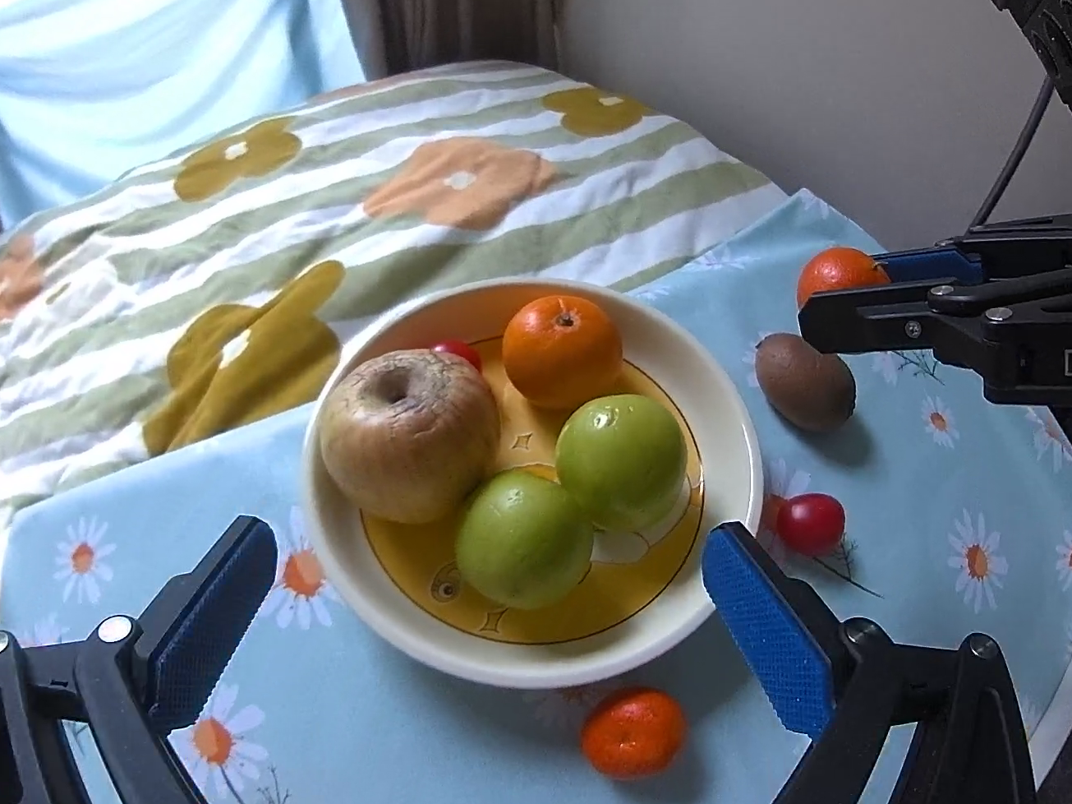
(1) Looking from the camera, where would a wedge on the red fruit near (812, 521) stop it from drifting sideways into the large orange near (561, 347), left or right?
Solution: Left
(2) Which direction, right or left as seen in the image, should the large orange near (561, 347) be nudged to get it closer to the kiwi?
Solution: Right
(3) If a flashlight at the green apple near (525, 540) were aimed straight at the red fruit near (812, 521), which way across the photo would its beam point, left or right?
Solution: Right
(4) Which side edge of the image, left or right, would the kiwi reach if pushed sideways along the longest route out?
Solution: Left
